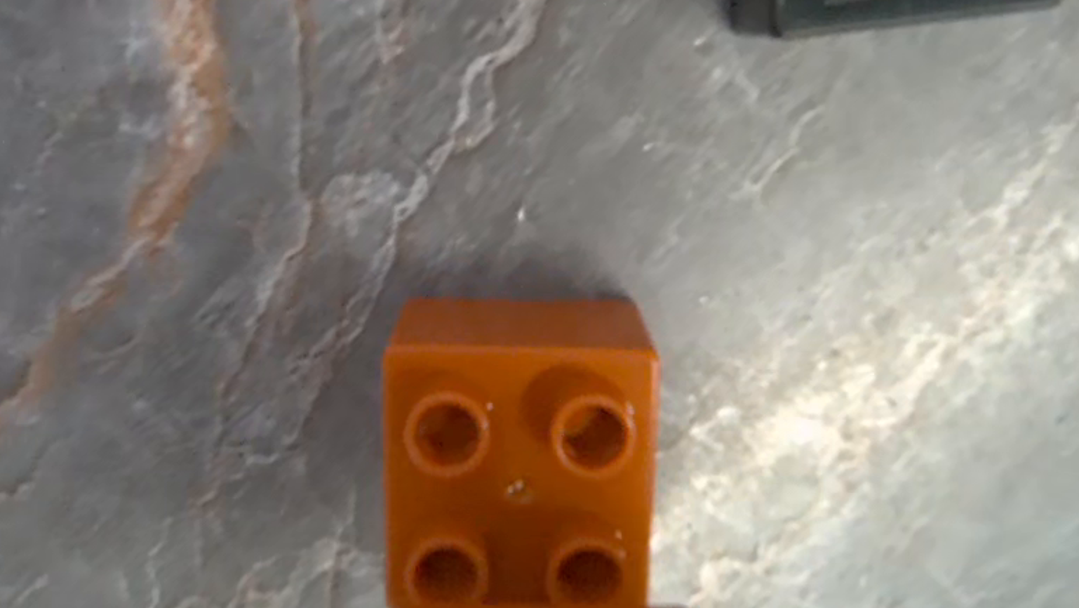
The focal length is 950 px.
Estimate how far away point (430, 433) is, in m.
0.107
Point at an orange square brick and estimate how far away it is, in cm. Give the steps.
Pixel: (524, 389)
Edge pixels: (386, 454), (653, 449)
Size in pixels = √((653 - 386)² + (454 - 449)²) = 267 px
Physical size ≈ 3.0 cm
Distance from the camera = focal length × physical size / size in pixels = 950 × 3.0 / 267 = 10.7 cm
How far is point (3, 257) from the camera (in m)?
0.125
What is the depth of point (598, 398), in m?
0.103
